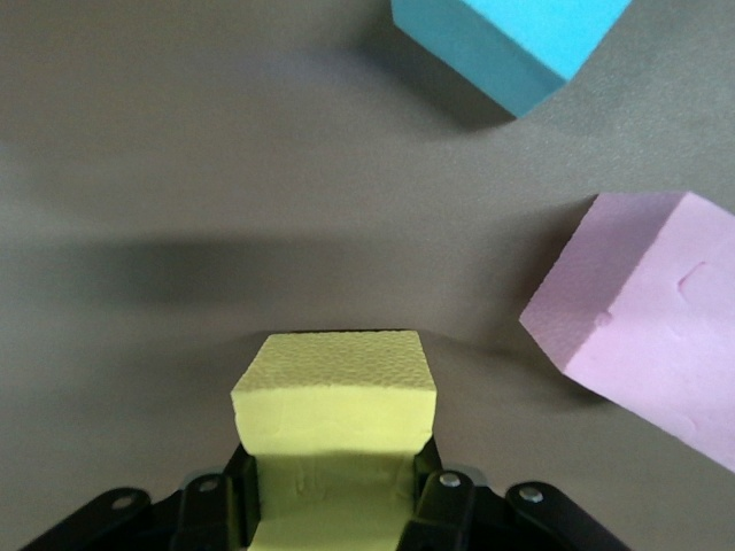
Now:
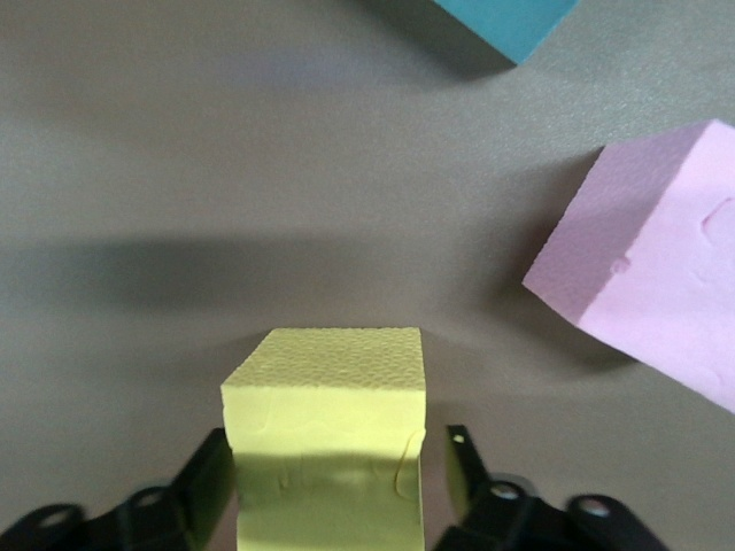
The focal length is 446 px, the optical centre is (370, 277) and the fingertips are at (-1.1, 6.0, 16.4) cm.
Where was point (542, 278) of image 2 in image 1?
[536, 318]
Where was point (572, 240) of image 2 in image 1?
[564, 285]
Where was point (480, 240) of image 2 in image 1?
[480, 278]
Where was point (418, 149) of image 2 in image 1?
[423, 193]
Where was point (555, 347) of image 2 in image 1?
[549, 380]
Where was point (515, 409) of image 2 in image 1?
[510, 435]
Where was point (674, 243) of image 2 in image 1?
[653, 301]
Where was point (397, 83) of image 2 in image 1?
[405, 132]
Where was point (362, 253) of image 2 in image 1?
[365, 270]
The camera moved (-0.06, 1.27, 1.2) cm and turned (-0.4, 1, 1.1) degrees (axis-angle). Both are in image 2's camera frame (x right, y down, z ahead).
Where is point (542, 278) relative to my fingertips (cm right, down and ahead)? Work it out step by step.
Same point in image 1: (536, 318)
Lens distortion: small
Without the rotation = (536, 318) rotated by (0.4, -1, -1.1) degrees = (528, 312)
Parallax in y = 312 - 278 = 34 px
Pixels from centre = 312 - 277 = 35 px
Depth = (focal length · move down - pixels from centre · move ahead) / parallax = (446 · 1.27 - 35 · 1.2) / 34 = (566.42 - 42) / 34 = 524.42 / 34 = 15.4 cm
Right of the camera = (x - centre x) · depth / focal length = (542 - 370) · 15.4 / 446 = 5.9 cm
Down from the camera = (y - centre y) · depth / focal length = (278 - 277) · 15.4 / 446 = 0.0 cm
From the fingertips = (right, down, depth) - fingertips = (5.9, 0.0, 15.4) - (-1.1, 6.0, 16.4) = (7.0, -6.0, -1.0) cm
Between the fingers? no
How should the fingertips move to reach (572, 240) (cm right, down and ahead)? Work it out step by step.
Same point in image 1: (564, 285)
Lens distortion: small
Without the rotation = (564, 285) rotated by (0.4, -1, -1.1) degrees = (555, 278)
Parallax in y = 278 - 240 = 38 px
Pixels from centre = 278 - 277 = 1 px
Depth = (focal length · move down - pixels from centre · move ahead) / parallax = (446 · 1.27 - 1 · 1.2) / 38 = (566.42 - 1.2) / 38 = 565.22 / 38 = 14.9 cm
Right of the camera = (x - centre x) · depth / focal length = (572 - 370) · 14.9 / 446 = 6.7 cm
Down from the camera = (y - centre y) · depth / focal length = (240 - 277) · 14.9 / 446 = -1.2 cm
From the fingertips = (right, down, depth) - fingertips = (6.7, -1.2, 14.9) - (-1.1, 6.0, 16.4) = (7.8, -7.2, -1.5) cm
Between the fingers? no
